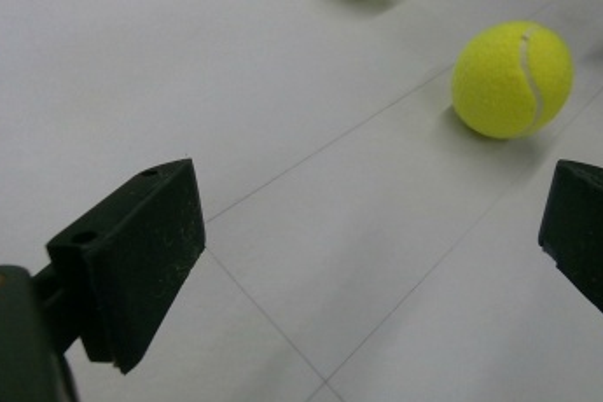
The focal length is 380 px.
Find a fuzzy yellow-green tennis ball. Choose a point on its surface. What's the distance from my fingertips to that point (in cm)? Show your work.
Where the fingertips would meet: pixel (364, 193), depth: about 10.8 cm
Fuzzy yellow-green tennis ball: pixel (512, 72), depth: about 19.7 cm
Forward = object depth - fingertip depth = 19.7 - 10.8 = 8.9 cm
Right of the fingertips: about 8.2 cm
Down from the fingertips: about -6.7 cm
Straight-line distance = sqrt(forward^2 + right^2 + down^2) = sqrt(8.9^2 + 8.2^2 + (-6.7)^2) = 13.8 cm
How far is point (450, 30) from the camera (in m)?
0.318
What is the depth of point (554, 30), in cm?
34.5
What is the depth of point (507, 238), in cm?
20.0
